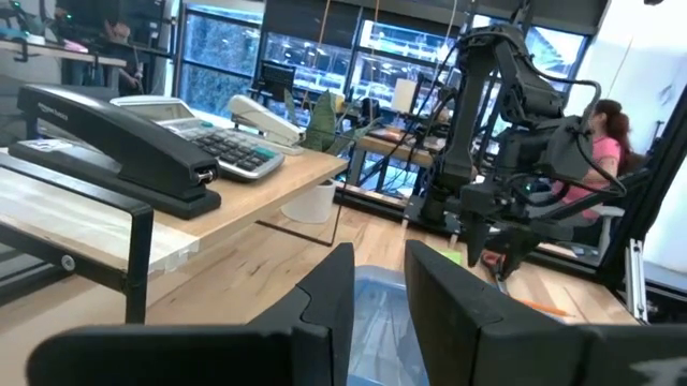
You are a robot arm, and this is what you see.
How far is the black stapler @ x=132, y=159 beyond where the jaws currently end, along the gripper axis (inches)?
4.8 inches.
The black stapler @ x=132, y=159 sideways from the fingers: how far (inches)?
5.9 inches left.
